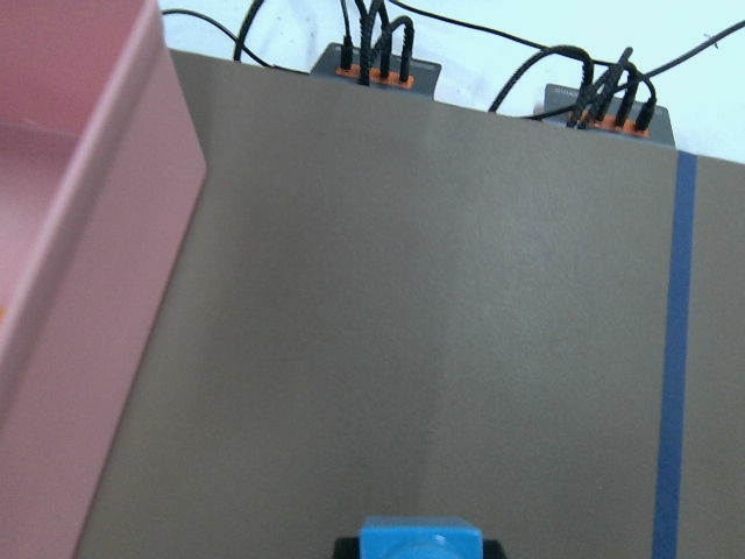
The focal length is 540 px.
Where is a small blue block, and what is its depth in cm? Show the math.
Location: (387, 536)
Opposite edges: (360, 538), (481, 538)
Size in pixels = 481 − 360 = 121 px
True size ≈ 2.9 cm
Distance from the camera = focal length × true size ÷ size in pixels = 540 × 2.9 ÷ 121 = 12.9 cm
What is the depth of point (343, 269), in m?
0.265
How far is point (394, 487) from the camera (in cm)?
22.8
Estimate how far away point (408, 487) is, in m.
0.229
